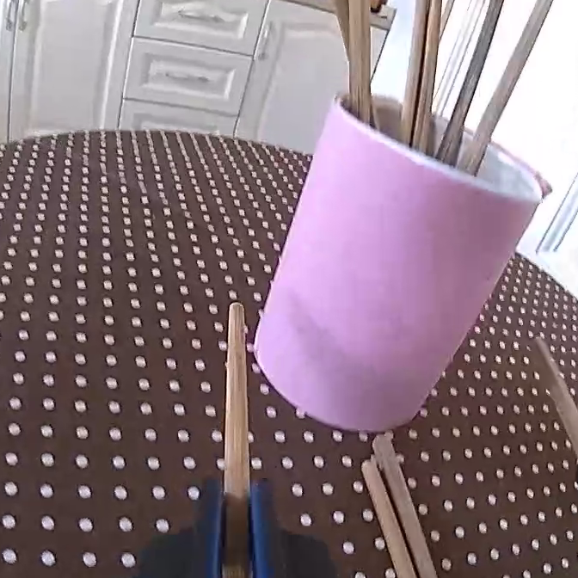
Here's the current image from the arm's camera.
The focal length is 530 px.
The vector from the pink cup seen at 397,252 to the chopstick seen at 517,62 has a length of 108 mm.
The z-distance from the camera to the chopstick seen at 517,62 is 165 mm.
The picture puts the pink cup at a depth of 151 mm.
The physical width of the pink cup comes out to 72 mm.
